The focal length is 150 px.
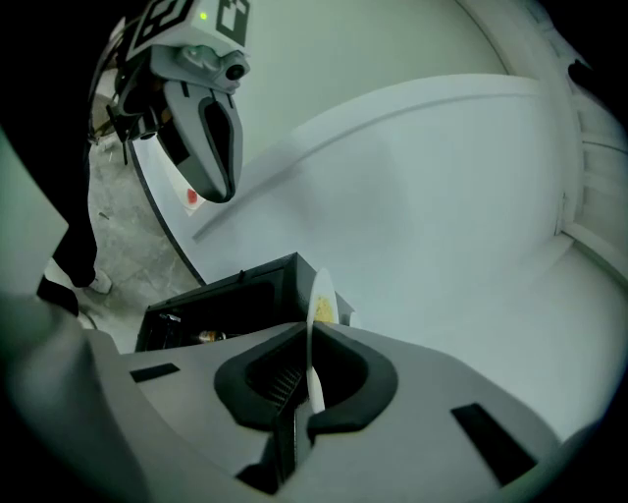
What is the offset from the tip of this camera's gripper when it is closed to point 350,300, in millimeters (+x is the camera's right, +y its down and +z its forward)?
(204, 213, 635)

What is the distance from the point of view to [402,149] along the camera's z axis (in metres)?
0.403

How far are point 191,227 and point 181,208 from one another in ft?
0.408

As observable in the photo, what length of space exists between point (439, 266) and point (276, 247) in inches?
30.54

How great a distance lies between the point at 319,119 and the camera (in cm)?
40.1

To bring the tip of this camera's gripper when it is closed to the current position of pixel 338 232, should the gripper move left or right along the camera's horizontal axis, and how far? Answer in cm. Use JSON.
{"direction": "right", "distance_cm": 10.6}

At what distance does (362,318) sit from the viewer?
796mm

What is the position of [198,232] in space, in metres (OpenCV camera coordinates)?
(-0.638, -0.096, 0.701)

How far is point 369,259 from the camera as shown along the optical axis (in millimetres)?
616

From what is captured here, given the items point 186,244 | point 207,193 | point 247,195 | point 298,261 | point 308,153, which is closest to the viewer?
point 207,193

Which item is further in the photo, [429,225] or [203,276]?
[203,276]

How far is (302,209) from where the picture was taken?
56.8cm

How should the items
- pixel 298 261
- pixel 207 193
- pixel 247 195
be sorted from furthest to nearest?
1. pixel 247 195
2. pixel 298 261
3. pixel 207 193

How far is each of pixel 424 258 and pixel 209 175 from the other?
0.753 meters

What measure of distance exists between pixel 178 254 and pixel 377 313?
53.73 inches

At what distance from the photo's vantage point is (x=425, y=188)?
44.4 centimetres

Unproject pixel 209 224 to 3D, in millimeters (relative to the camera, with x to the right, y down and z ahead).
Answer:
(-537, -130, 670)

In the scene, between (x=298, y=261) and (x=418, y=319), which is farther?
(x=418, y=319)

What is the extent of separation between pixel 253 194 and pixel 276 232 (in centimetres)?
18.8

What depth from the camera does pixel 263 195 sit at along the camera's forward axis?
56.4 centimetres

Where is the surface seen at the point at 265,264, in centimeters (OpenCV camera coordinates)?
(-7.3, 2.3, 21.8)

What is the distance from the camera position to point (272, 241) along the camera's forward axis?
0.657 m

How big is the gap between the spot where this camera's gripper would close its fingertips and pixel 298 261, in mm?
98

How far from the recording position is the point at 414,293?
26.09 inches

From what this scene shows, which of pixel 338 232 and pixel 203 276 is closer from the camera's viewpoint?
pixel 338 232

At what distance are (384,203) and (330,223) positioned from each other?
0.218 m

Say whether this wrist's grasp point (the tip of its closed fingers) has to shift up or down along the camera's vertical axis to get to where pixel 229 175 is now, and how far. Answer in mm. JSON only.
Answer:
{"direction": "up", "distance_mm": 118}
